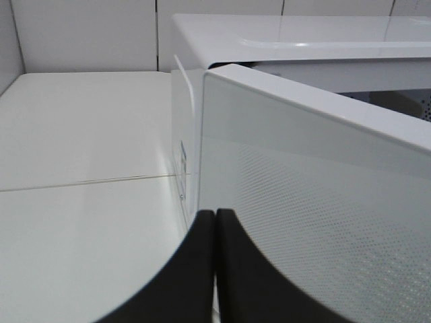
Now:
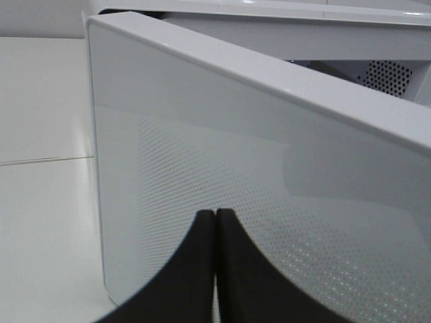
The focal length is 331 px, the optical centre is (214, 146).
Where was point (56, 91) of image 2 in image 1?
[139, 118]
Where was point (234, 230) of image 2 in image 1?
on the gripper
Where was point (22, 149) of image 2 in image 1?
[117, 168]
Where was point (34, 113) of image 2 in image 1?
[123, 137]
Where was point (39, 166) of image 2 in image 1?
[131, 182]
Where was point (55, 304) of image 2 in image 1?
hidden
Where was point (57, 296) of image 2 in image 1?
hidden
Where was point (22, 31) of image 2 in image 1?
[110, 67]
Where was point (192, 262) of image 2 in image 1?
on the gripper
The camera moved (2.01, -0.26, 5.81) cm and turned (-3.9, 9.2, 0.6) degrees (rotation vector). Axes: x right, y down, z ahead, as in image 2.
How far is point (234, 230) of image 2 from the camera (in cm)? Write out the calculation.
In image 1: it moves with the camera, so can't triangulate
Depth by eye ≈ 9.9 cm
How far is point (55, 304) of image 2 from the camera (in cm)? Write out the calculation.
In image 1: hidden, so can't triangulate
Depth by eye ≈ 29.8 cm
